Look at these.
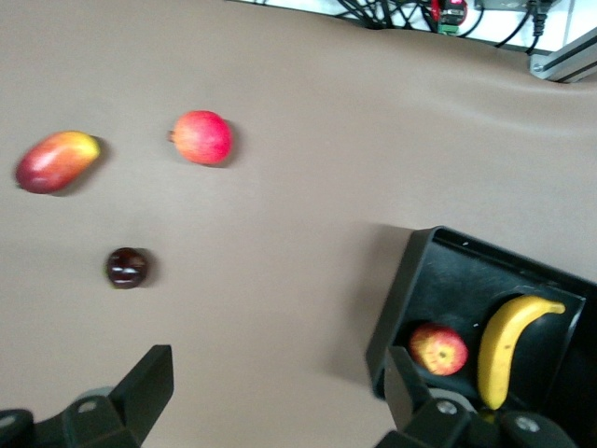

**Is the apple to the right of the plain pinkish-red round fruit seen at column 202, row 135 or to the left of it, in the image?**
Right.

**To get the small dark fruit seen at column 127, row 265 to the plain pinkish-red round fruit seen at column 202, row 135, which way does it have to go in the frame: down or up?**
Up.

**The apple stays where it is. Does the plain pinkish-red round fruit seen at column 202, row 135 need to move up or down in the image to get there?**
Down.

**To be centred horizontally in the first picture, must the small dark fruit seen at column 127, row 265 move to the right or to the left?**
Right.

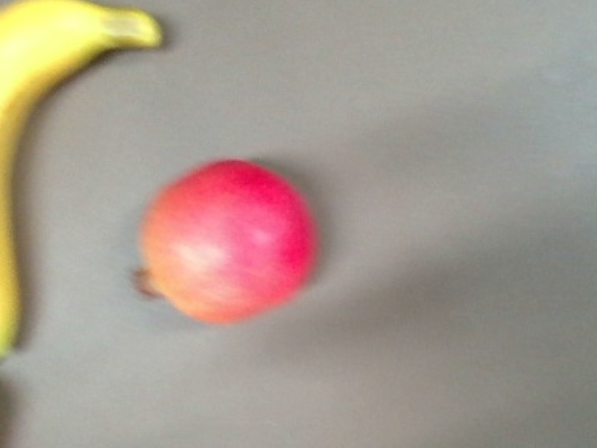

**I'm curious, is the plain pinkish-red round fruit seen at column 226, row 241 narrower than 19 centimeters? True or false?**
True.

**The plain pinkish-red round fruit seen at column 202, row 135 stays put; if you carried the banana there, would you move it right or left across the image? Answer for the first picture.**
Left.

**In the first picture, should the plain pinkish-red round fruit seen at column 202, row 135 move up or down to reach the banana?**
Down.

